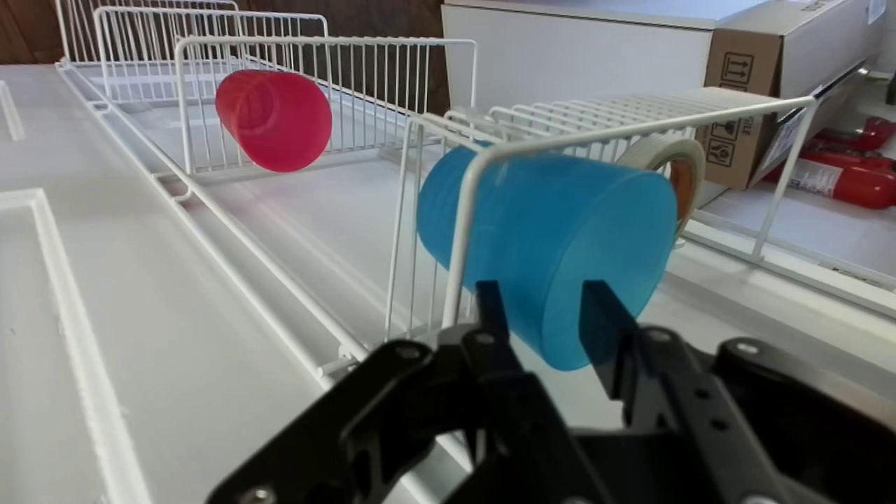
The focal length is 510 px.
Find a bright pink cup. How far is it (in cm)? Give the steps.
Position in the image: (271, 106)
Edges: (219, 117), (331, 126)
Span in pixels = √((331 − 219)² + (126 − 117)²) = 112 px
Actual span ≈ 8.9 cm
Depth = focal length × actual span ÷ span in pixels = 510 × 8.9 ÷ 112 = 40.5 cm
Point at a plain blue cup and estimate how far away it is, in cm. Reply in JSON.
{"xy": [574, 214], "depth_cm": 17.6}
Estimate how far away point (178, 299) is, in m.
0.321
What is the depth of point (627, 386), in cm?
13.2
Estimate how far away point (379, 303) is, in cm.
33.9
